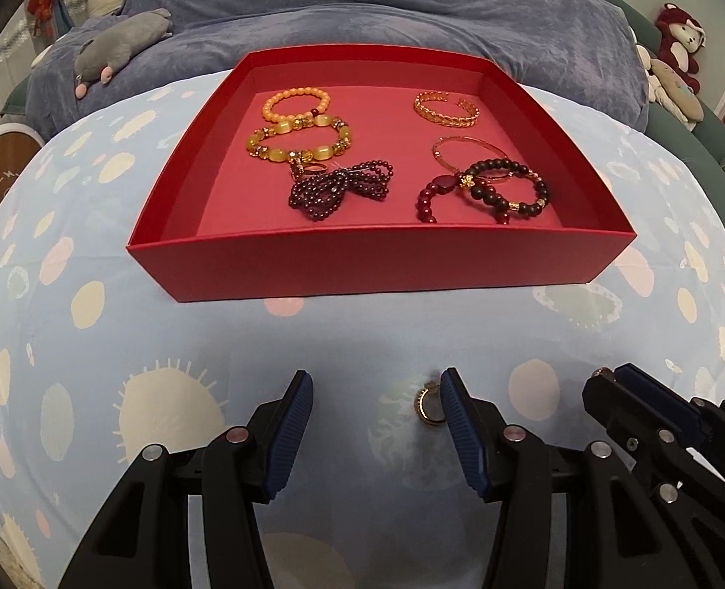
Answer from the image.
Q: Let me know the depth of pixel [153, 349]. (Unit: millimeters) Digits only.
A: 126
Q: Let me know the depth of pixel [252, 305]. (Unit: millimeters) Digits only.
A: 140
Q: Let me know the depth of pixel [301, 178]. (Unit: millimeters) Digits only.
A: 177
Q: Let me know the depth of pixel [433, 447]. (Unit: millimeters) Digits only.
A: 112
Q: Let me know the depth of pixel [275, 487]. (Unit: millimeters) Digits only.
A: 68
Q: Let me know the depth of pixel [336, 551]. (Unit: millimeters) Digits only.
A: 89
